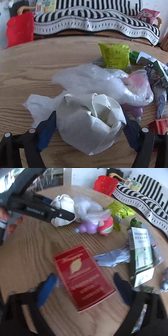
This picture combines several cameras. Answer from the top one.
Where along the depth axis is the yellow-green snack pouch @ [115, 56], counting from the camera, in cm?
Approx. 17.6cm
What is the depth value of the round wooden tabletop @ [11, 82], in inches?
Approx. 7.3in
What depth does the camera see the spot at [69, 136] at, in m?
Approx. 0.089m
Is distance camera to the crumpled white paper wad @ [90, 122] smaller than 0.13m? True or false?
True
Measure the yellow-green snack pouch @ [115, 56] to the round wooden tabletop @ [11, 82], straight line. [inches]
Approx. 9.9in
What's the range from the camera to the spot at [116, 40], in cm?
Approx. 34.5cm
